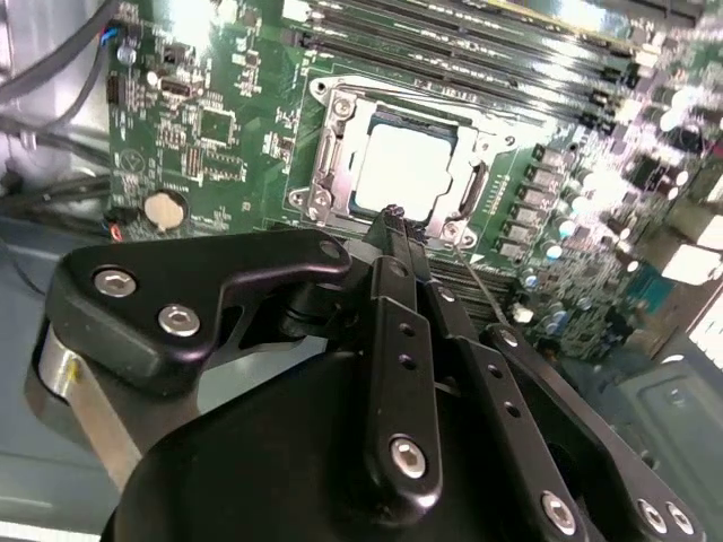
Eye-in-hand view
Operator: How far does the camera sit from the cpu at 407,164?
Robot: 21 cm from the camera.
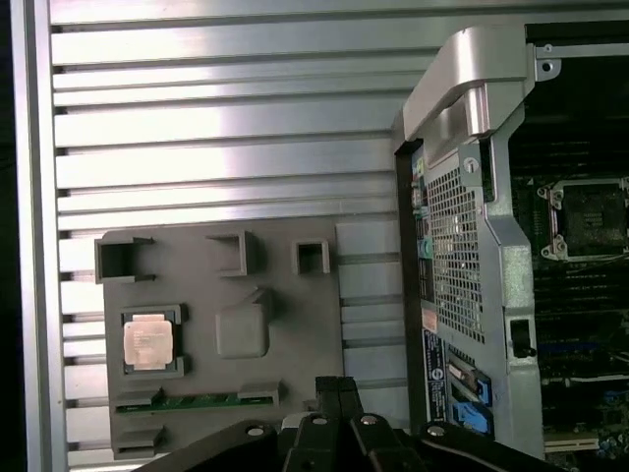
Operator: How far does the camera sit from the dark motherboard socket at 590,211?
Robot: 35 cm from the camera.
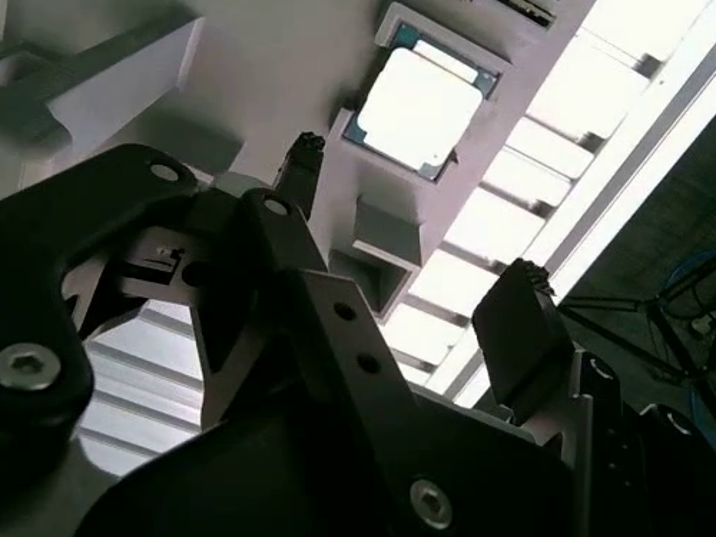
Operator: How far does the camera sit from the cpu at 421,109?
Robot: 24 cm from the camera.
